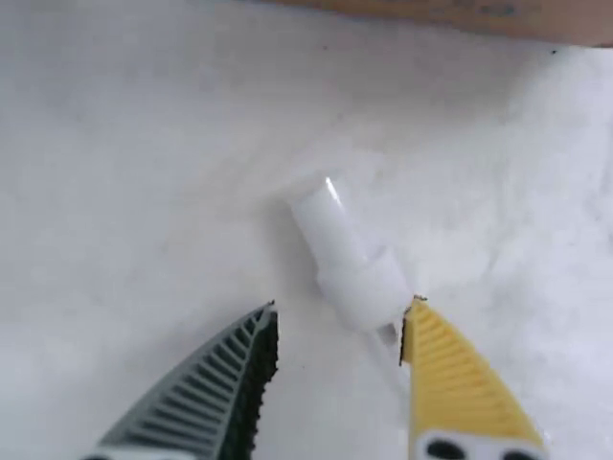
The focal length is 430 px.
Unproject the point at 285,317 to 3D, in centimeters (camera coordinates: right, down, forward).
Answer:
(-0.7, 3.0, 14.9)

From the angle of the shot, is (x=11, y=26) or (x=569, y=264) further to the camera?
(x=569, y=264)

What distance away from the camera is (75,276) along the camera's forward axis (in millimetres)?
137

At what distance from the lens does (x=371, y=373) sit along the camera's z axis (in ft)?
0.52

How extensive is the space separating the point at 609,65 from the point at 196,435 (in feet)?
0.54

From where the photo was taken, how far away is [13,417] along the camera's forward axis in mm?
140

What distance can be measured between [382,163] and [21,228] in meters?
0.11

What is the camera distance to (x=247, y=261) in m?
0.14

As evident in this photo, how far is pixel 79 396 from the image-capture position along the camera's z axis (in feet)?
0.48

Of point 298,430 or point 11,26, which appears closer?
point 11,26

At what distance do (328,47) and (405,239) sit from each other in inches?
2.67

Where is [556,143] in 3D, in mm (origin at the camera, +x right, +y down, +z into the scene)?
(85, -30, 148)

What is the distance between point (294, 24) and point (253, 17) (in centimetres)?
1.2

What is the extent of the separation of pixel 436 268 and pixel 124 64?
0.12 metres

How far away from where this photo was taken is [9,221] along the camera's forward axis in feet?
0.42

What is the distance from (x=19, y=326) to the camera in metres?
0.14

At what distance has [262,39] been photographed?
0.13m

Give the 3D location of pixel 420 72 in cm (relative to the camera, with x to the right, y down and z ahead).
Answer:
(3.6, -5.1, 13.8)

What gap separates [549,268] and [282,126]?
109 millimetres

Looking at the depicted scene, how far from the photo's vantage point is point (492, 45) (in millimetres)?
139
